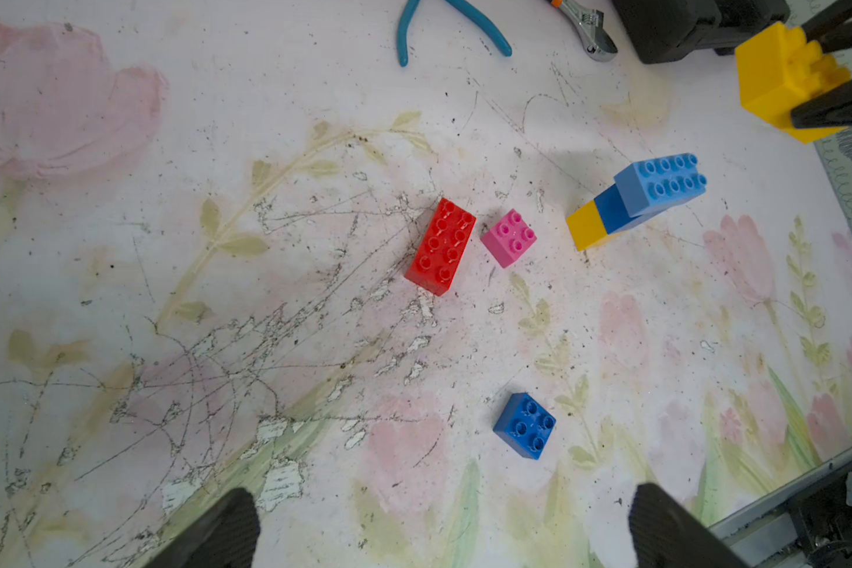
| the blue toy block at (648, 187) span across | 3.4 centimetres |
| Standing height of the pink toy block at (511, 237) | 2.3 centimetres |
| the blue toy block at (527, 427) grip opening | 3.6 centimetres |
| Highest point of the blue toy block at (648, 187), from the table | 10.1 centimetres |
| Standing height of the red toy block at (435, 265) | 2.3 centimetres |
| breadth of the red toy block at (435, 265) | 3.1 centimetres |
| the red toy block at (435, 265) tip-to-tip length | 6.6 centimetres |
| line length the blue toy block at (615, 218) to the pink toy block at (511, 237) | 8.6 centimetres |
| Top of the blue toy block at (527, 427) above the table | 2.4 centimetres |
